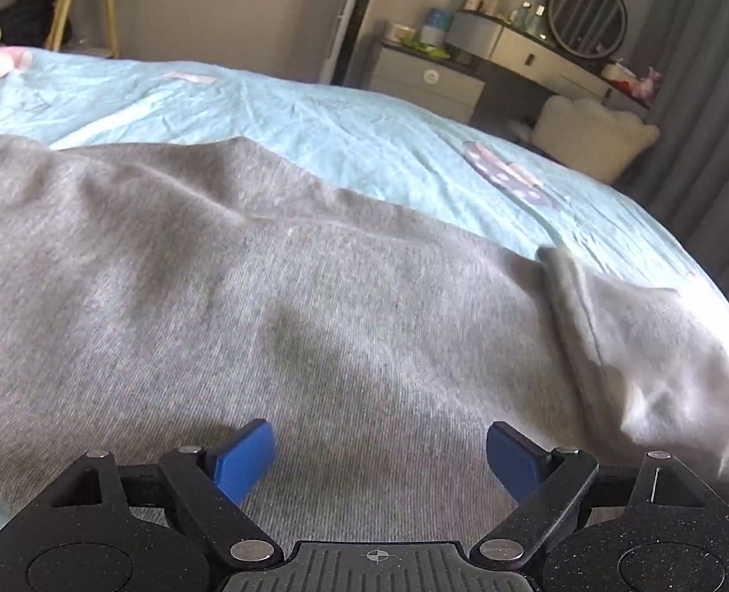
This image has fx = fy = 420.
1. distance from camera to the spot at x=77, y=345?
around 15.0 centimeters
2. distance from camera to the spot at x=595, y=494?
around 7.9 centimeters
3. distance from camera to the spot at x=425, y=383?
around 19.2 centimeters
